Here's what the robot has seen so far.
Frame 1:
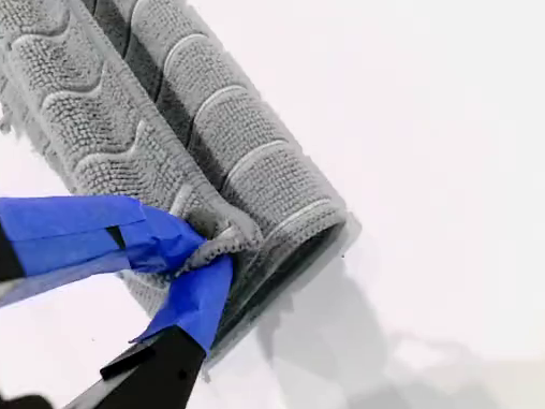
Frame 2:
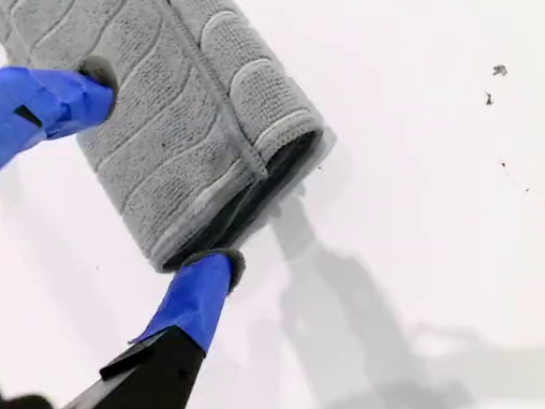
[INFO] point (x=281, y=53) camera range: 193 mm
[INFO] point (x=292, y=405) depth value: 210 mm
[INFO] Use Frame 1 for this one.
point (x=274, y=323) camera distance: 185 mm
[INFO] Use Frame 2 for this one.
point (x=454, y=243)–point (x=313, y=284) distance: 57 mm
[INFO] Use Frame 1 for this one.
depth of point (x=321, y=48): 160 mm
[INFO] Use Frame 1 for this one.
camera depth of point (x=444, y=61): 142 mm
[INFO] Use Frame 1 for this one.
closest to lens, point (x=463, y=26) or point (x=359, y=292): point (x=463, y=26)
